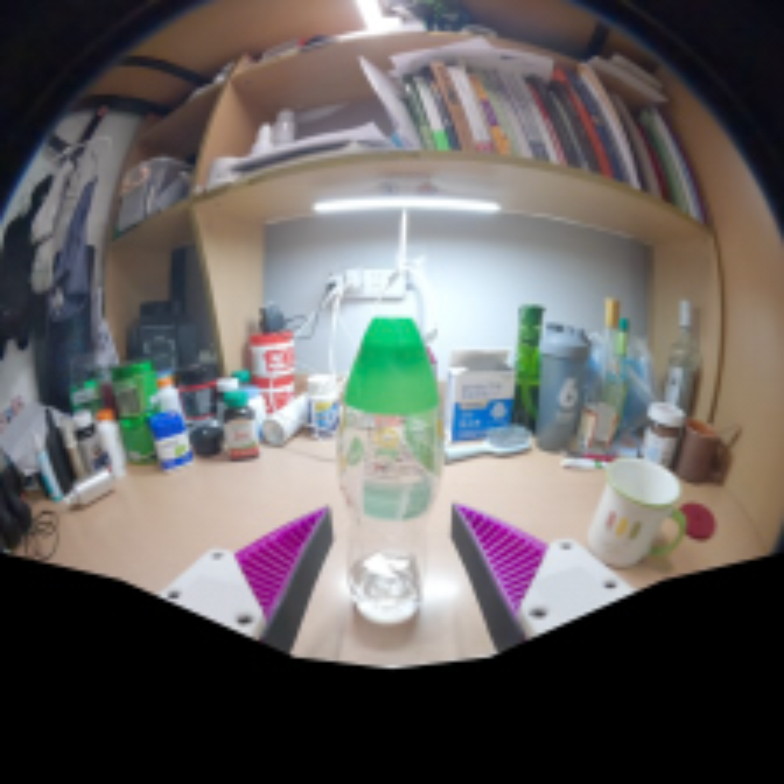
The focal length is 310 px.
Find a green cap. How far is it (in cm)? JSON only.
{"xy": [390, 372], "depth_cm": 15.4}
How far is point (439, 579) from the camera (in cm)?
24.3
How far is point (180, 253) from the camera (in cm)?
71.6
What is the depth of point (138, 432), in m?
0.370
